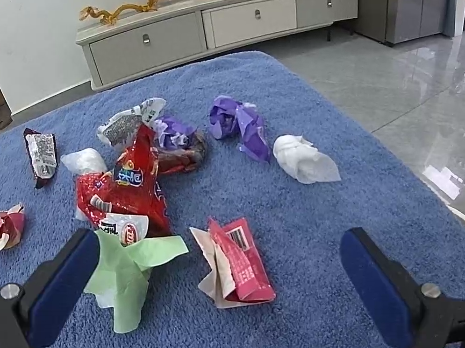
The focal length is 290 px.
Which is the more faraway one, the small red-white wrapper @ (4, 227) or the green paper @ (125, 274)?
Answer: small red-white wrapper
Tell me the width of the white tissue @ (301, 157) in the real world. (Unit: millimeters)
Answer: 33
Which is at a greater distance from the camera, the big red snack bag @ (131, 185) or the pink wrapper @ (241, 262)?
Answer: big red snack bag
